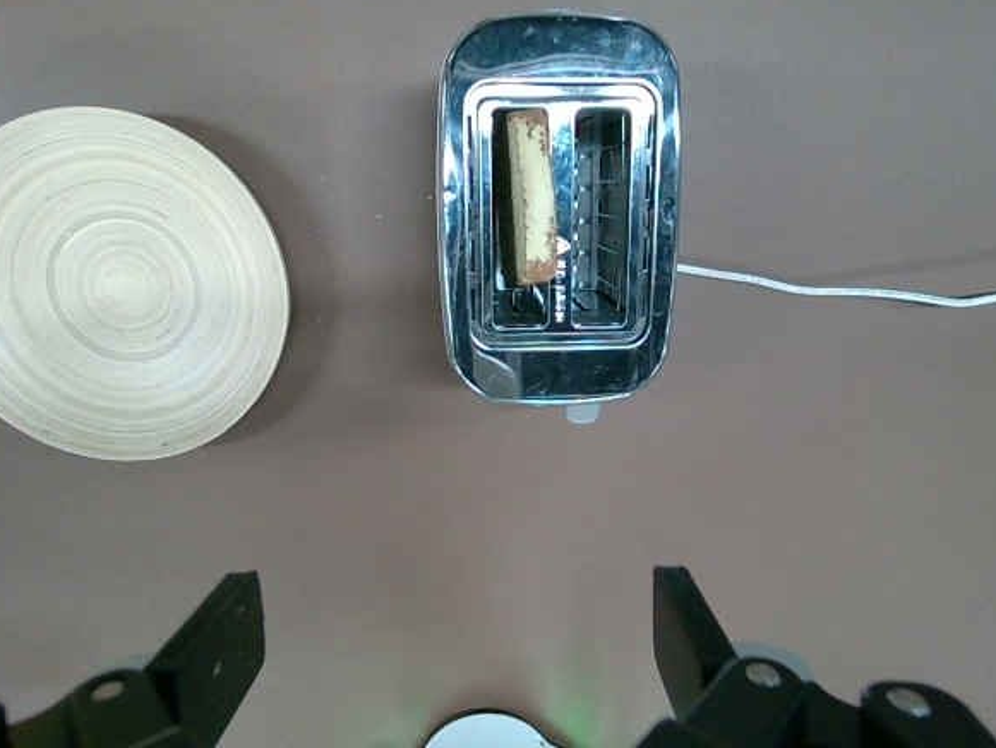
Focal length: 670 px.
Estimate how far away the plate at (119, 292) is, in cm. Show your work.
Physical size ≈ 29.7 cm
Opposite edges: (120, 112), (120, 458)
Size in pixels = 458 - 112 = 346 px
Distance from the camera = focal length × physical size / size in pixels = 670 × 29.7 / 346 = 57.5 cm
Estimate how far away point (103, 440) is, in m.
0.586
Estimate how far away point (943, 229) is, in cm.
61.5
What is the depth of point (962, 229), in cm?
61.6
